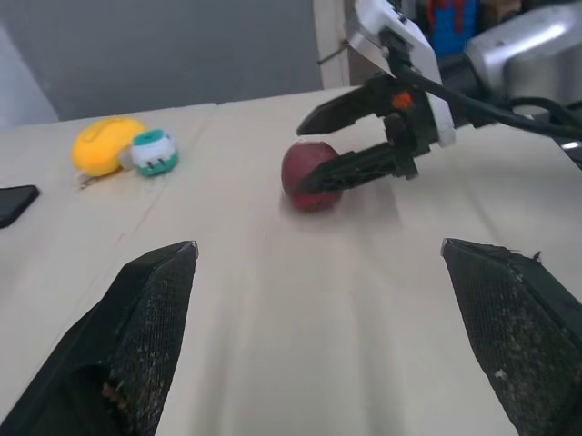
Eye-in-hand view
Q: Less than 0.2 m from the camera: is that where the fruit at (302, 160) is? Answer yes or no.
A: no
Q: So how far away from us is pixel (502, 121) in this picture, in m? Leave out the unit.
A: 0.194
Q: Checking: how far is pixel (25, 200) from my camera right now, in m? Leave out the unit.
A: 0.402
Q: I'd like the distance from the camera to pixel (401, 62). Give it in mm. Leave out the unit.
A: 197
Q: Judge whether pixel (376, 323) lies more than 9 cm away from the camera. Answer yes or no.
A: yes
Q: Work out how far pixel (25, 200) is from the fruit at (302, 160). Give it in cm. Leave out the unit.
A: 33.1
